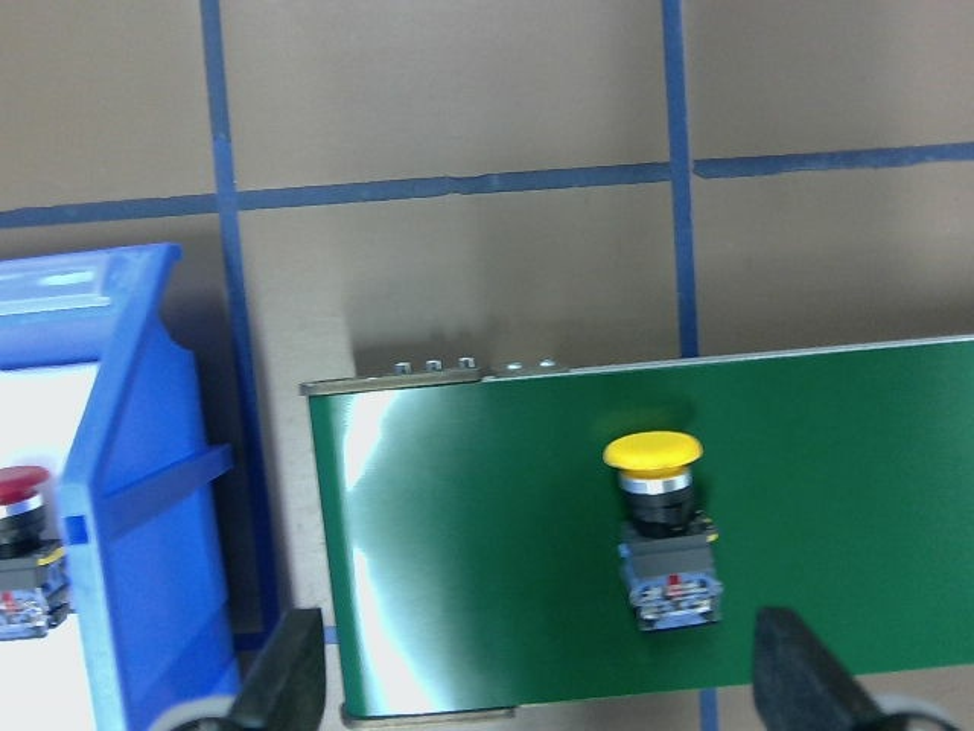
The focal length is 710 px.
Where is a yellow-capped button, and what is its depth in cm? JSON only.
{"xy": [650, 456], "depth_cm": 32.3}
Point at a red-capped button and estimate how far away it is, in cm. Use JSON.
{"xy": [19, 480], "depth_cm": 34.0}
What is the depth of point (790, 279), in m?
0.38
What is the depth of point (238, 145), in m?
0.37
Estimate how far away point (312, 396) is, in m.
0.33
